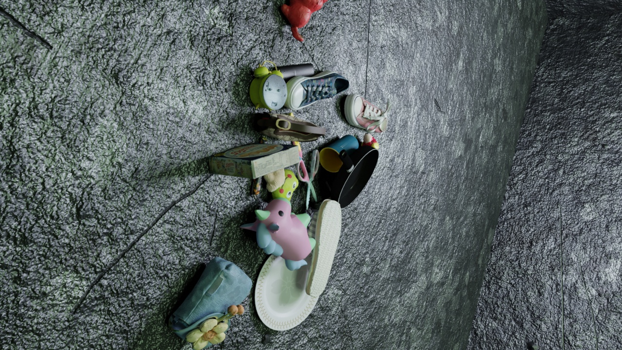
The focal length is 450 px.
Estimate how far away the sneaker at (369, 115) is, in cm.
139.3
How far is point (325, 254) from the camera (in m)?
1.21
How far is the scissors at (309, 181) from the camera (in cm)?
122.4
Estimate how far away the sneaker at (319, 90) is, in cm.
116.3
